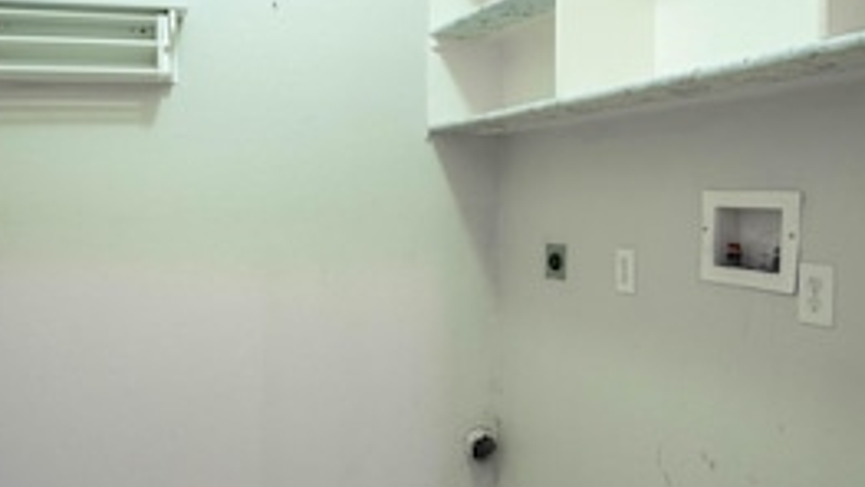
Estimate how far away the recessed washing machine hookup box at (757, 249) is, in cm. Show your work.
Endpoints: (750, 190), (751, 289)
Real span ~ 21.3 cm
Span in pixels = sqrt((751 - 750)**2 + (289 - 190)**2) = 99 px
Focal length ~ 720 px
Distance = focal length * real span / span in pixels = 720 * 21.3 / 99 = 154.9 cm
